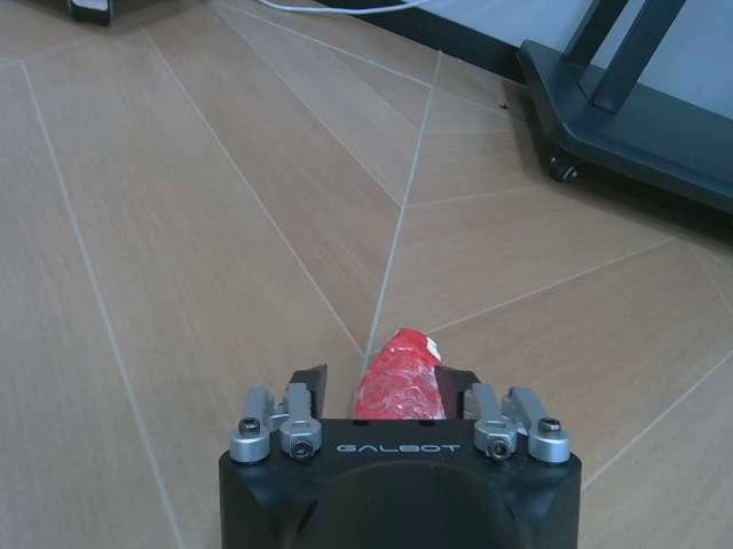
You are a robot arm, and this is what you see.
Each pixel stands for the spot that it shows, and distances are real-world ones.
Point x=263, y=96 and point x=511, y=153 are 34.3 centimeters apart.
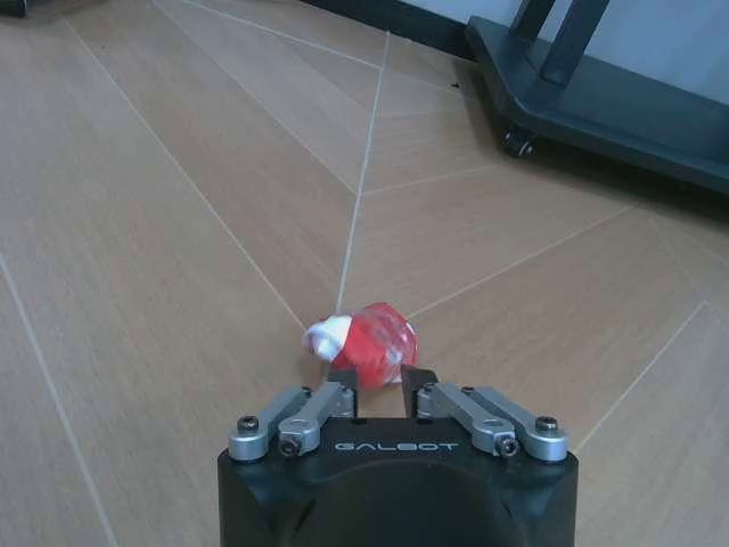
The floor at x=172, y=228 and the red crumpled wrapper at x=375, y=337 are 17.9 centimeters apart.
